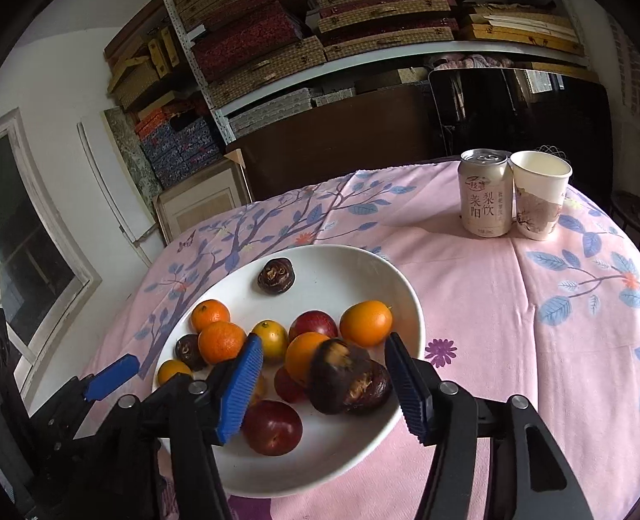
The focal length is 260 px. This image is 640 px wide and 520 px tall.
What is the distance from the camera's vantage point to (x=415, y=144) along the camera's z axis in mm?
917

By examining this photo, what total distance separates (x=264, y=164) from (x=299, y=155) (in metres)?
0.174

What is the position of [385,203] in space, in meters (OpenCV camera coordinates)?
(0.099, -0.087, 0.378)

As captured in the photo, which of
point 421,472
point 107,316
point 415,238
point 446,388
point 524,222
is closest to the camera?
point 446,388

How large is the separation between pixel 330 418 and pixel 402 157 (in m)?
1.022

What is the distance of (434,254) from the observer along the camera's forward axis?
259 millimetres

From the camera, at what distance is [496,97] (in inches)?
25.28

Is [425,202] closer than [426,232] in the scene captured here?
No

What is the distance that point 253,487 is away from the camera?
0.347 ft

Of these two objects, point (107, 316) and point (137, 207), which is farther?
point (137, 207)

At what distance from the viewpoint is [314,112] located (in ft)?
3.091

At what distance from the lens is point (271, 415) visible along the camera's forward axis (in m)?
0.134

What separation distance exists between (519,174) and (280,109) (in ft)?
3.489

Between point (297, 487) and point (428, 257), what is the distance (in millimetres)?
243

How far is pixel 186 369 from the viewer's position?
200 mm

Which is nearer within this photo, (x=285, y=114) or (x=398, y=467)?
(x=398, y=467)

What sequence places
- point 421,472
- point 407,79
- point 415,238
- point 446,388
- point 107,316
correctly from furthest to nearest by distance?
1. point 107,316
2. point 407,79
3. point 415,238
4. point 421,472
5. point 446,388

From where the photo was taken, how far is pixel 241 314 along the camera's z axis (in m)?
0.281

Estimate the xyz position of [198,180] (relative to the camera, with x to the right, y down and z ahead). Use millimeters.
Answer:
(-611, -406, 1152)

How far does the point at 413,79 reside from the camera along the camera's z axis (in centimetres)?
83.2

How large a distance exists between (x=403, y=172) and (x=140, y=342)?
21.46 inches

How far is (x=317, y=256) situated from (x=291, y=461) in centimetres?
20.8

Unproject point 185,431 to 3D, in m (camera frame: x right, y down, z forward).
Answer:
(-0.037, 0.046, 0.051)
